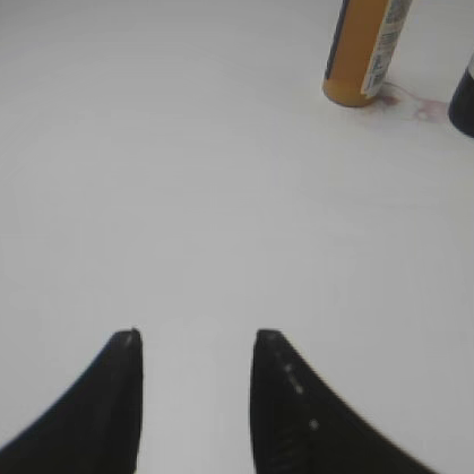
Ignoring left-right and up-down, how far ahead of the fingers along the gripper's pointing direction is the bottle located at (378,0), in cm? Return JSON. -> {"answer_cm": 35.8}
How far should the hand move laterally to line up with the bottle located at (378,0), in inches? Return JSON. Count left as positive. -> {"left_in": -5.6}
